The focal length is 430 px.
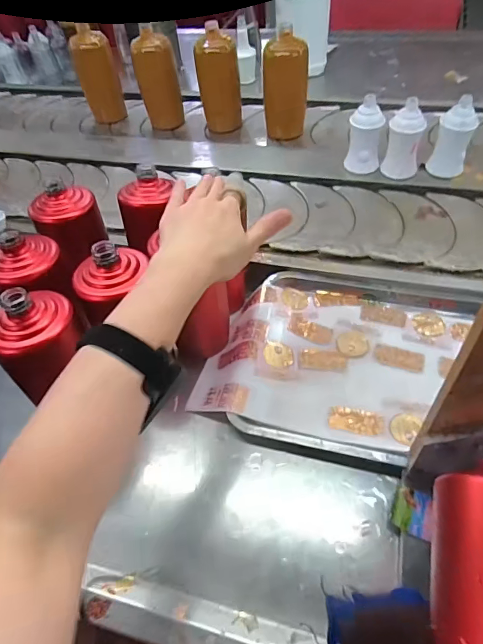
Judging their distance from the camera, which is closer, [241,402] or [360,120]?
[241,402]

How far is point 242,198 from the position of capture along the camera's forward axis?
451mm

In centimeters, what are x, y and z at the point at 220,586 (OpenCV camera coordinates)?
(-2.0, 24.9, 40.5)

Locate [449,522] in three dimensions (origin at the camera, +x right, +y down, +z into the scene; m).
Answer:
(0.157, 0.152, 0.326)

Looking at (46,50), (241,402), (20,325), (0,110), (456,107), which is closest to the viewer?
(20,325)

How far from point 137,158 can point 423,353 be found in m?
0.641

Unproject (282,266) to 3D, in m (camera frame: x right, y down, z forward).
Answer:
(0.060, -0.082, 0.634)

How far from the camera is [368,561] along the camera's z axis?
0.406 m

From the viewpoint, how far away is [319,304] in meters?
0.601

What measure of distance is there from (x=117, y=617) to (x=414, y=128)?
755 mm

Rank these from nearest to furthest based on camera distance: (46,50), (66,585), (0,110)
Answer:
(66,585) < (0,110) < (46,50)

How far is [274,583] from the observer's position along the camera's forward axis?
1.319 ft

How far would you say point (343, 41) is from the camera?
129.6 cm

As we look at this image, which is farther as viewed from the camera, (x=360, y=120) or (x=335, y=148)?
(x=335, y=148)

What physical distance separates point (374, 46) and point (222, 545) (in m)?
1.338

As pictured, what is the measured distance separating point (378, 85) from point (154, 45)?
0.570m

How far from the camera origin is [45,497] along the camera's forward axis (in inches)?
9.27

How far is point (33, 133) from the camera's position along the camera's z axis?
3.252 feet

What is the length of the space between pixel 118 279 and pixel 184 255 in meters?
0.108

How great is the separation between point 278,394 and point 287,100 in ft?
2.055

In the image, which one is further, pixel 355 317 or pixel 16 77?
pixel 16 77

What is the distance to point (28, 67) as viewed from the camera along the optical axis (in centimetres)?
123.8

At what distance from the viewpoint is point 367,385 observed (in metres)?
0.536
